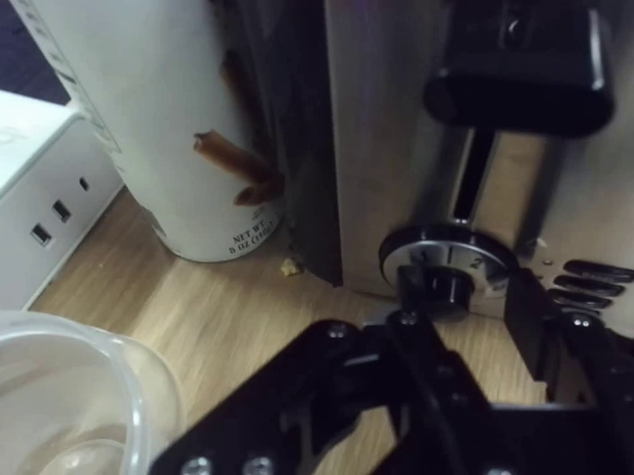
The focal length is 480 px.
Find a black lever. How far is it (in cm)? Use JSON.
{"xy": [520, 73], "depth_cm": 8.4}
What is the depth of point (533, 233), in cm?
15.3
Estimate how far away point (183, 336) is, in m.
0.212
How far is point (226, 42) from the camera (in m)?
0.150
